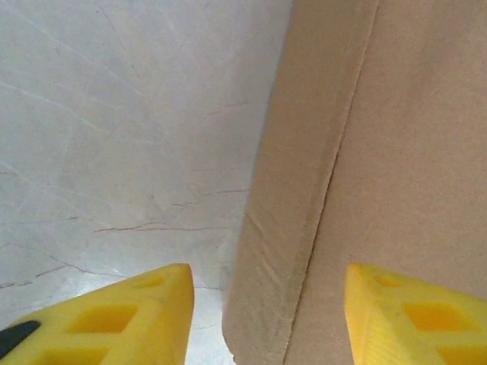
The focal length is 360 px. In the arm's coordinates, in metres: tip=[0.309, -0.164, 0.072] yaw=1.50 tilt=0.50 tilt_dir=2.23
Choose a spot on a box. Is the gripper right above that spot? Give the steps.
Box: pixel (434, 111)
Going straight down, the gripper lands at: (216, 220)
Offset right in the picture ~ 0.052 m
Offset up in the picture ~ 0.045 m
Picture right, in the arm's axes = (cos(yaw), sin(yaw)) = (cos(1.50), sin(1.50)) = (0.071, 0.997)
Picture up, in the arm's axes = (-sin(yaw), cos(yaw)) = (-0.997, 0.071)
Move = offset right * picture right + offset up * picture up = 0.052 * (0.071, 0.997) + 0.045 * (-0.997, 0.071) = (-0.041, 0.055) m
Goal = tip + move = (0.309, -0.164) + (-0.041, 0.055) = (0.268, -0.109) m
Length of the move = sqrt((-0.041)**2 + 0.055**2) = 0.069 m
Lined up (within 0.02 m)? 0.069 >= 0.02, so no
